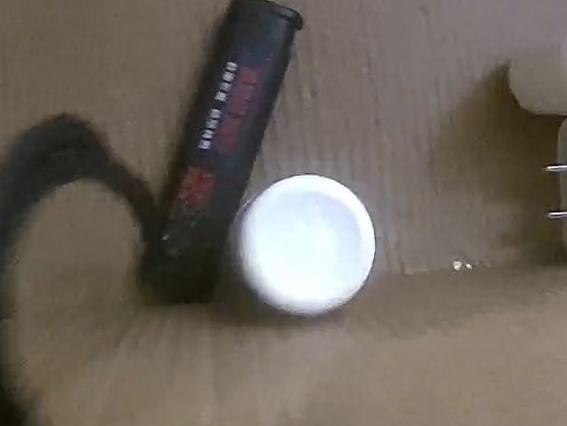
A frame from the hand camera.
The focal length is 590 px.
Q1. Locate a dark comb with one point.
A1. Not in view

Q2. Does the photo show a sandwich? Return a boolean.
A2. False

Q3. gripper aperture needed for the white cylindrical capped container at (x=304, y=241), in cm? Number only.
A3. 2.3

